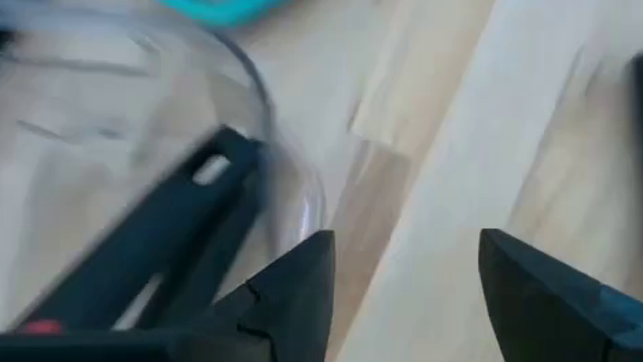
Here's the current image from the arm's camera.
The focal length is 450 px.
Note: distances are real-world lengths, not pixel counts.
distance from point [193, 307] to point [607, 86]?
7.8 inches
distance from point [235, 117] to point [204, 264]?
2.9 inches
distance from point [210, 141] to point [412, 357]?
4.9 inches
camera to point [607, 86] distance pls
7.2 inches
